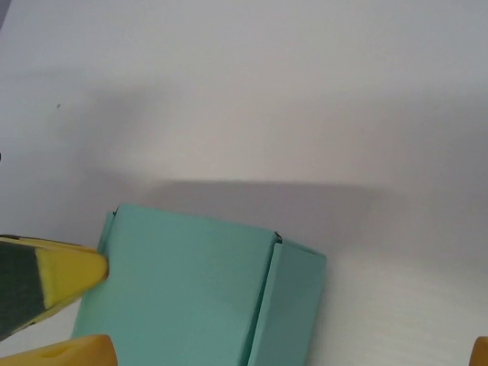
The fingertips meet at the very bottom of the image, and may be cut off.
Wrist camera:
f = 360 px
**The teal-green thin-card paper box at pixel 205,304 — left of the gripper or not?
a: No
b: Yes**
b: Yes

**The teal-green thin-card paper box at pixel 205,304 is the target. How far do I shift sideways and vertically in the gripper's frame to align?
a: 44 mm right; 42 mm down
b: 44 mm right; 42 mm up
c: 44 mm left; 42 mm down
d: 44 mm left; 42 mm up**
c: 44 mm left; 42 mm down

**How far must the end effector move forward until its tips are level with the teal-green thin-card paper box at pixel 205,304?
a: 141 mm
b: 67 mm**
b: 67 mm

